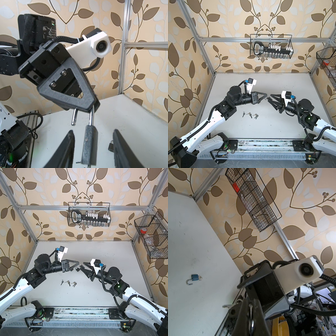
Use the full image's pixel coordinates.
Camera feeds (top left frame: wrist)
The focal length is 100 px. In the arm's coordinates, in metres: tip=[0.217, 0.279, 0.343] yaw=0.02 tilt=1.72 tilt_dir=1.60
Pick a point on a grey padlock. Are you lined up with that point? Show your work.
Grey padlock: at (89, 145)
Spot straight below the gripper: (92, 134)
Error right in the image: about -0.003 m
Error up in the image: about -0.012 m
Image right, in the arm's axes = (cos(yaw), sin(yaw)) = (cos(0.02), sin(0.02)) = (1.000, 0.020)
Image up, in the arm's axes = (-sin(yaw), cos(yaw)) = (-0.020, 1.000)
Move = error right * image right + error up * image up = -0.003 * (1.000, 0.020) + (-0.012) * (-0.020, 1.000) = (-0.003, -0.012) m
Target = tip + move = (0.217, 0.279) + (-0.003, -0.012) = (0.214, 0.267) m
Length of the move = sqrt((-0.003)^2 + (-0.012)^2) = 0.012 m
Lined up (within 0.02 m)? 0.012 < 0.02, so yes
